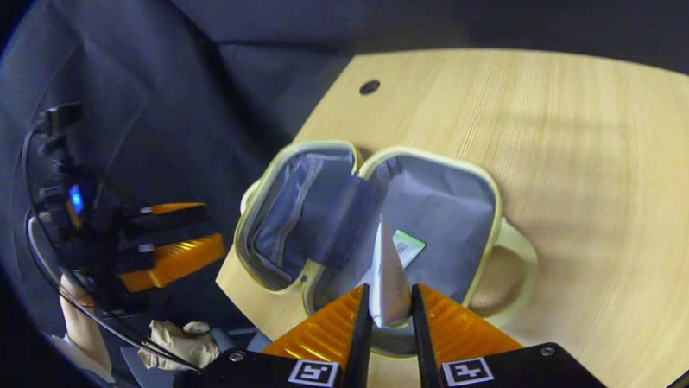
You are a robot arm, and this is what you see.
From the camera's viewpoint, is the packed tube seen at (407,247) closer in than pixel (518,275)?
No
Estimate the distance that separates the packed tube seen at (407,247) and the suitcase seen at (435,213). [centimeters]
About 7.0 cm
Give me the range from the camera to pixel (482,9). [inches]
About 12.9 in
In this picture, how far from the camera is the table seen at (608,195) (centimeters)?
About 25.0 cm
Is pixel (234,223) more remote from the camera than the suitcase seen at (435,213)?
Yes
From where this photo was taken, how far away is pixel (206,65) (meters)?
About 0.685 m
